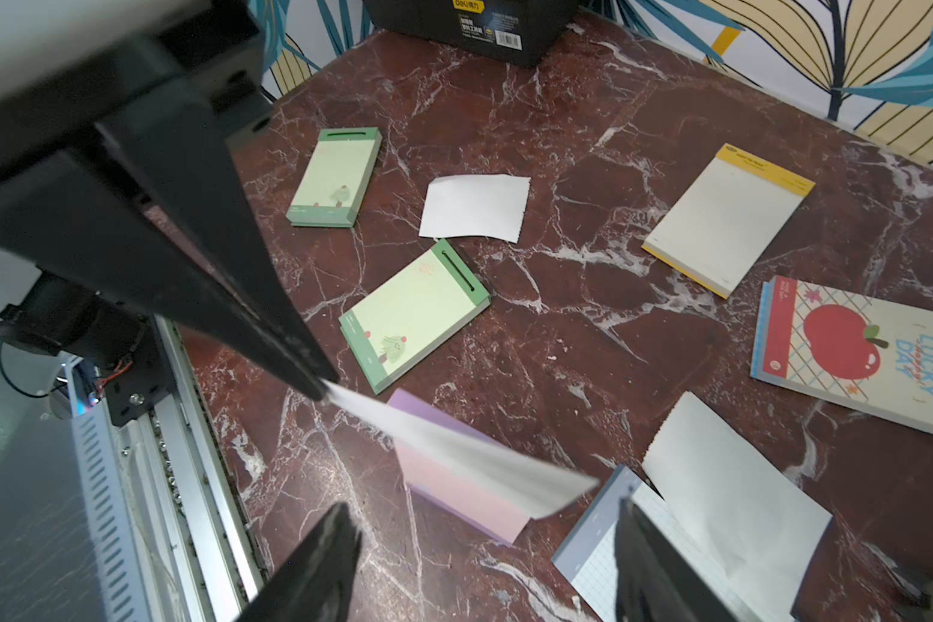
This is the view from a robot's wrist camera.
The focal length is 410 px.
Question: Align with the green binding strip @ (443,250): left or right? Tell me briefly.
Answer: Left, I think.

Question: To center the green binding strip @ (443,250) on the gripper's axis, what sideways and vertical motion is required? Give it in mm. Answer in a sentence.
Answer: Move 44 millimeters left and 76 millimeters down.

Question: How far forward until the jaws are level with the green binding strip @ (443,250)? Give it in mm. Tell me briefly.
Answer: Close to 361 millimeters.

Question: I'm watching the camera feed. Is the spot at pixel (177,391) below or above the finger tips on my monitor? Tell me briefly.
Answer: The spot at pixel (177,391) appears above the finger tips in the picture.

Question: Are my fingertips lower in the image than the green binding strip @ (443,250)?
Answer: Yes.

